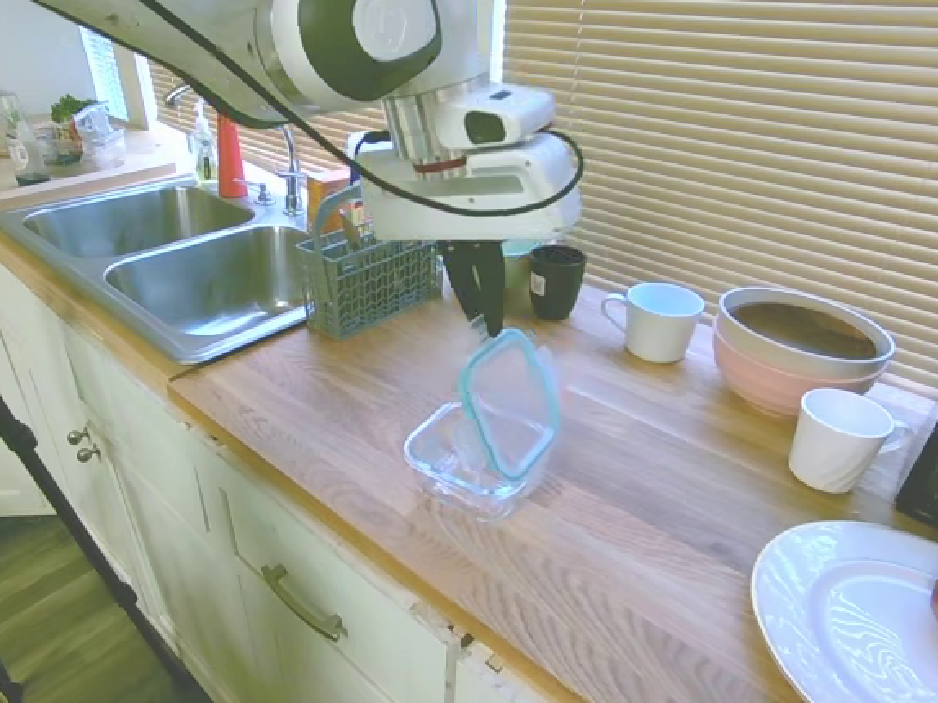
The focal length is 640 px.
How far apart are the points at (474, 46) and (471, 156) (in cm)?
7.7
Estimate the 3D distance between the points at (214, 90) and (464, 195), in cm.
20.2
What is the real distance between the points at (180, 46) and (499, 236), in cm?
27.6
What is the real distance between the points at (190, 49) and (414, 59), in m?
0.157
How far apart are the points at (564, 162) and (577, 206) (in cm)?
3.5
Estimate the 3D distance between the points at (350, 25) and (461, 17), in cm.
11.1
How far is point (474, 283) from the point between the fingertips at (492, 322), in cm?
4.7
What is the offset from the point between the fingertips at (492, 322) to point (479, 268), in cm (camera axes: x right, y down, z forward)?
-1.5, -4.6, -3.9
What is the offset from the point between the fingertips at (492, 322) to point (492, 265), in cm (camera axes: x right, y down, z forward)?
-0.5, -4.8, -4.4
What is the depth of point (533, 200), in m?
0.479
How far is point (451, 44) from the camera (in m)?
0.450
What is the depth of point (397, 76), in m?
0.407
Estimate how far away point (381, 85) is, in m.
0.404
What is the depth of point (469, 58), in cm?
46.0
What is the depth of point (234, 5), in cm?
42.1
